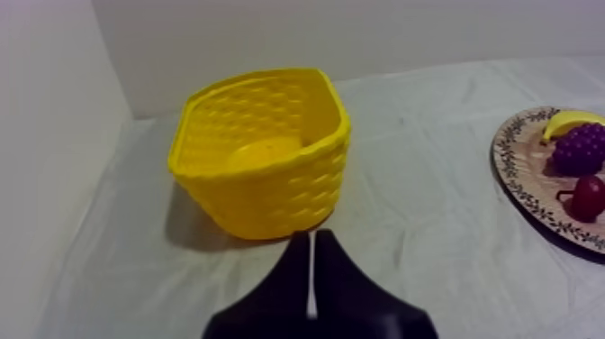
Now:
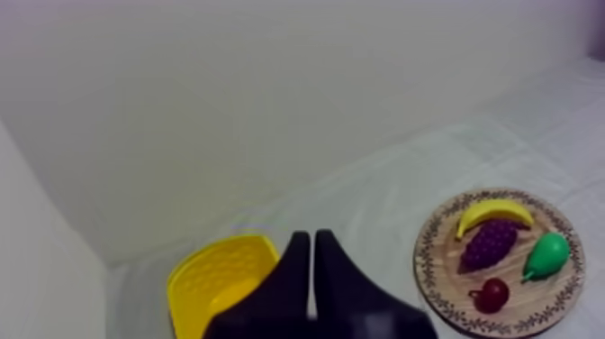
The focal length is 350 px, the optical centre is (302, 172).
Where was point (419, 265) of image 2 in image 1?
[498, 154]
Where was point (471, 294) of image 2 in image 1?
[559, 197]
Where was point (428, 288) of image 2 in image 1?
[509, 178]
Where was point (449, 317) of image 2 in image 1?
[533, 212]
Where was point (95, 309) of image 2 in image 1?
[101, 147]
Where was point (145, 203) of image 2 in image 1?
[195, 47]
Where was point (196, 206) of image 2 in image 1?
[250, 64]
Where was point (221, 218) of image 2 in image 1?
hidden
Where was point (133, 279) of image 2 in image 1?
[156, 132]
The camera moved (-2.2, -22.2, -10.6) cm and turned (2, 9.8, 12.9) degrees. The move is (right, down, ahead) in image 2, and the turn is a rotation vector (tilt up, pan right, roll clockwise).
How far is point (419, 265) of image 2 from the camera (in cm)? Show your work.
Same point in image 1: (498, 154)
Lens distortion: too large to triangulate
Depth by eye ≈ 56.6 cm
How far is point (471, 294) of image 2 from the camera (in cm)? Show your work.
Same point in image 1: (559, 197)
Lens distortion: too large to triangulate
Depth by eye ≈ 49.9 cm
